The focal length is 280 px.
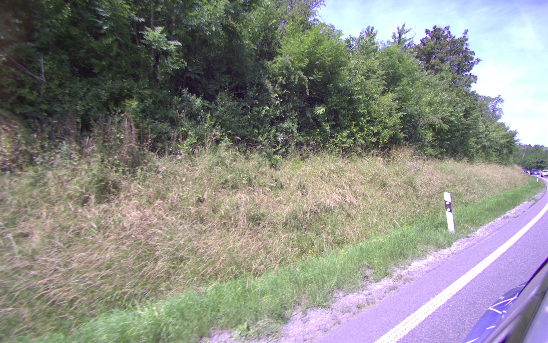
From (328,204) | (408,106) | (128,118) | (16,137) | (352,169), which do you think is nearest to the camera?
(16,137)

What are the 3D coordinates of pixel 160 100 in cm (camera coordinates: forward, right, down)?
(723, -280, -166)

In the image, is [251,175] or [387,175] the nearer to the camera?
[251,175]

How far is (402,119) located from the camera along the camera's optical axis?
15.0 meters

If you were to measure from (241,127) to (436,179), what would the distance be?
10630mm

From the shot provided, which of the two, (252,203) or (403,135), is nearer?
(252,203)

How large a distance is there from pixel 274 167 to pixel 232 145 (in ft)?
4.71

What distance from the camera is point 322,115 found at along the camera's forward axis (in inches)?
409

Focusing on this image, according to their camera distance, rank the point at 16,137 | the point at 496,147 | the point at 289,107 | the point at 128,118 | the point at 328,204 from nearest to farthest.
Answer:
the point at 16,137 → the point at 128,118 → the point at 328,204 → the point at 289,107 → the point at 496,147

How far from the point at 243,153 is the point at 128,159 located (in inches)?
132

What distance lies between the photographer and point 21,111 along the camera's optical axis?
5.18 metres

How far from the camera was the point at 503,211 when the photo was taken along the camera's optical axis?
1016 centimetres

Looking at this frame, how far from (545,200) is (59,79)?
20.1 m

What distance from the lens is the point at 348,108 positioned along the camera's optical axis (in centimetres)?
1171

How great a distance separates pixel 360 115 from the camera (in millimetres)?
12057

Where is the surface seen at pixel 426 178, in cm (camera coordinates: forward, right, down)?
(1293, 714, 46)

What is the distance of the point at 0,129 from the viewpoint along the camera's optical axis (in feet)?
15.0

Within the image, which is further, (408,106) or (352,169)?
(408,106)

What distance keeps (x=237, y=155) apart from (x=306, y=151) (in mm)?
3628

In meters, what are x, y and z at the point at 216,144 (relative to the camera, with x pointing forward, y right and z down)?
(7.82, -1.49, -0.62)

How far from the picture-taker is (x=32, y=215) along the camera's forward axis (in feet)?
13.1

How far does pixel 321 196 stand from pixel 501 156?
40902 millimetres

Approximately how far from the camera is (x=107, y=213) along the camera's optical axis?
4473 millimetres
